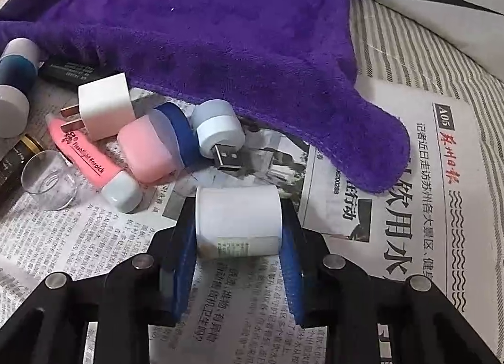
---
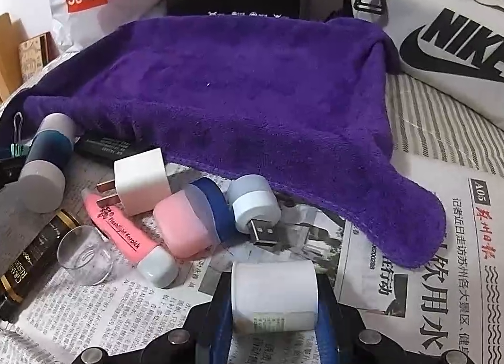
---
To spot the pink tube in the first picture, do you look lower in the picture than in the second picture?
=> no
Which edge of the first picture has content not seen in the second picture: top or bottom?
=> bottom
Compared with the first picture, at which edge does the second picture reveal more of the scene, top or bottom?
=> top
